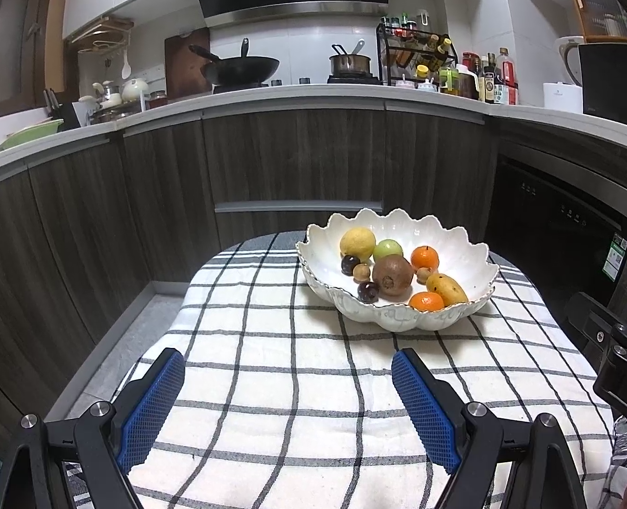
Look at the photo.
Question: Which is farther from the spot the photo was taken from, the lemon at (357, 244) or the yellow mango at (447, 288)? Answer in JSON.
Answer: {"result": "lemon"}

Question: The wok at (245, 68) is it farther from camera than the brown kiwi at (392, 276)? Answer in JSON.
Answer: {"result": true}

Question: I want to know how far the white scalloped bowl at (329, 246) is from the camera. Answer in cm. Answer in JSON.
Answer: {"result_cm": 45.2}

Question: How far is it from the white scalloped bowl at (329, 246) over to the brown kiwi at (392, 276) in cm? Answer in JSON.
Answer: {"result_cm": 13.1}

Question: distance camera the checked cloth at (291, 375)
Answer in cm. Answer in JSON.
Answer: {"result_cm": 26.9}

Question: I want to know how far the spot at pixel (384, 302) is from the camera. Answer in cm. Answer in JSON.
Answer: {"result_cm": 36.8}

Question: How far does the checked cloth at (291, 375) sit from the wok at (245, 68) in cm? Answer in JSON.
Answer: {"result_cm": 106.9}

